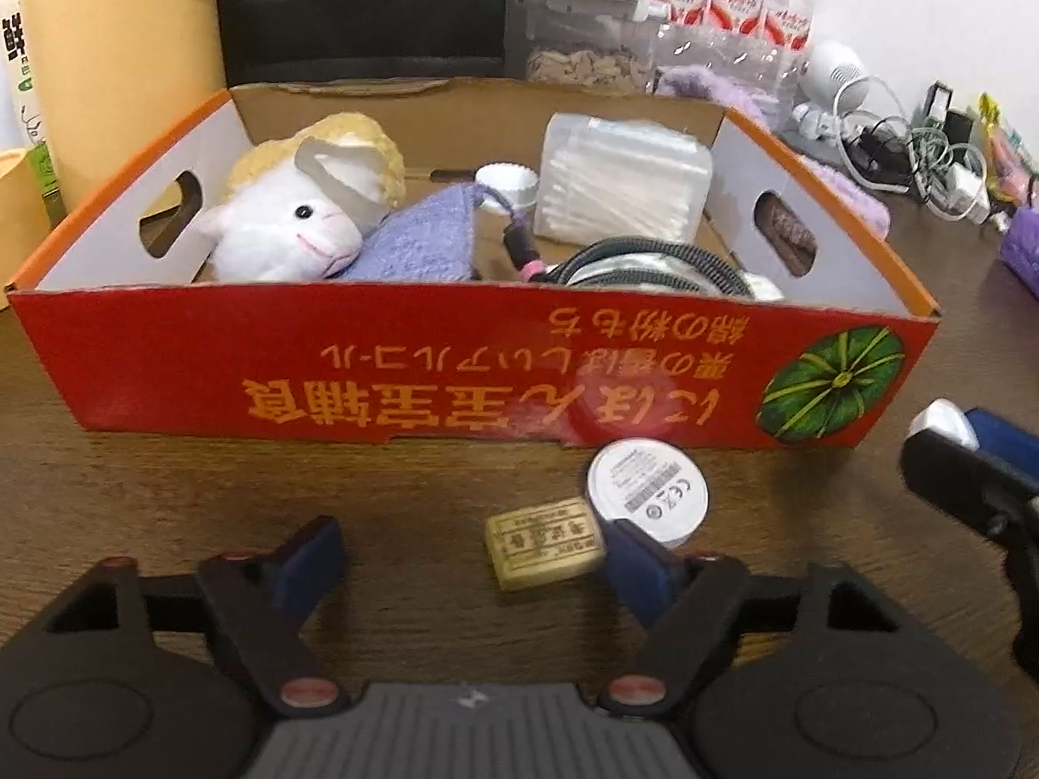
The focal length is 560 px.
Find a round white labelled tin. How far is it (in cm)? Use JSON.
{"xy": [648, 494], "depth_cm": 17.0}
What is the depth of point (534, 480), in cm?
18.3
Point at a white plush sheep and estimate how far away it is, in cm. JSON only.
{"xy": [299, 213], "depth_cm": 19.2}
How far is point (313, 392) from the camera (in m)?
0.17
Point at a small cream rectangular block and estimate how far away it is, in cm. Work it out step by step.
Location: (543, 551)
Edge pixels: (536, 506), (553, 583)
Apparent span = √((553 - 536)² + (583 - 506)²) = 79 px
Real span ≈ 2.3 cm
Distance from the camera = focal length × real span / apparent span = 560 × 2.3 / 79 = 16.3 cm
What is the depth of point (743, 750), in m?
0.04
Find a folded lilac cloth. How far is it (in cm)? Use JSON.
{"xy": [419, 243], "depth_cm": 18.3}
